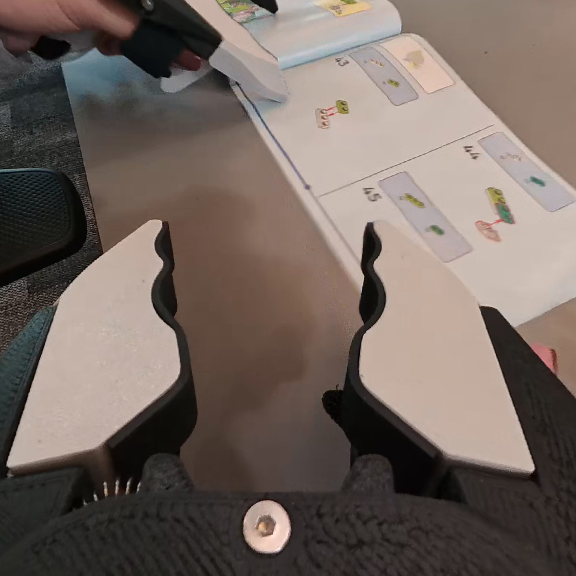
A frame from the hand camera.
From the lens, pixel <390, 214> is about 8 in away.
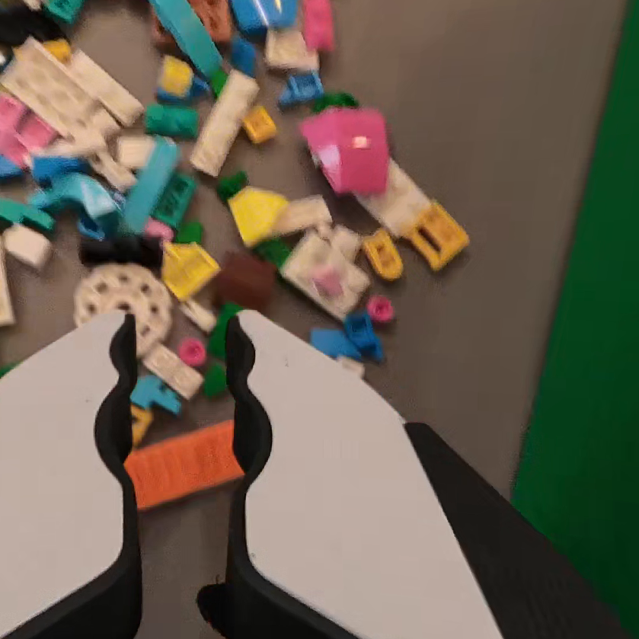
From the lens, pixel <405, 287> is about 8 in away.
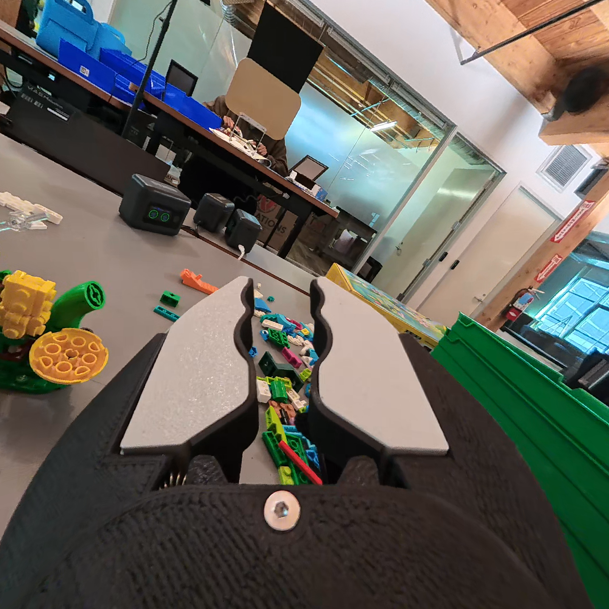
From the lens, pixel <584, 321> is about 186 in away.
